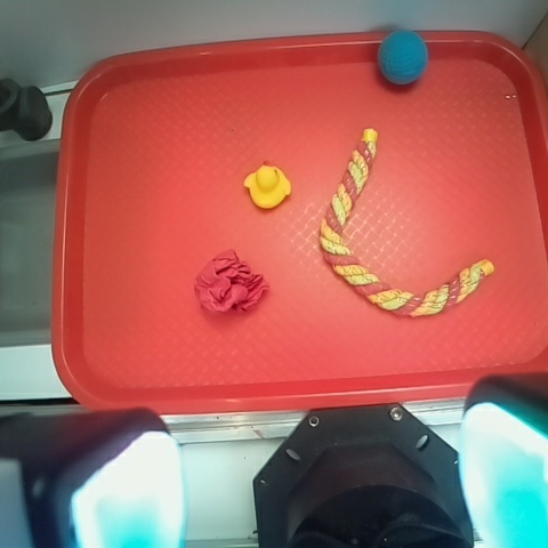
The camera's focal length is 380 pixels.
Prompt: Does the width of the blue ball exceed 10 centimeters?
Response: Nope

